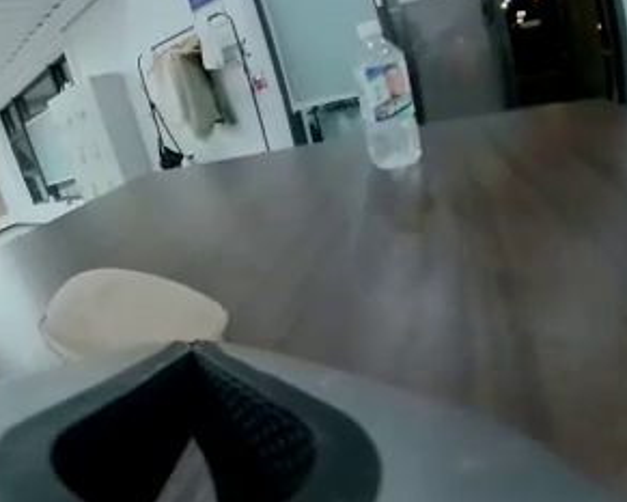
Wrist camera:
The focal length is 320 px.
viewer distance to the point at <132, 171> (m) = 2.87
lens-to-point at <253, 80> distance (m) = 2.15
the point at <184, 110> z-depth (m) = 2.10
the point at <253, 80> / the point at <143, 24> distance (m) = 1.38
camera-to-point at <199, 154> distance (m) = 2.68
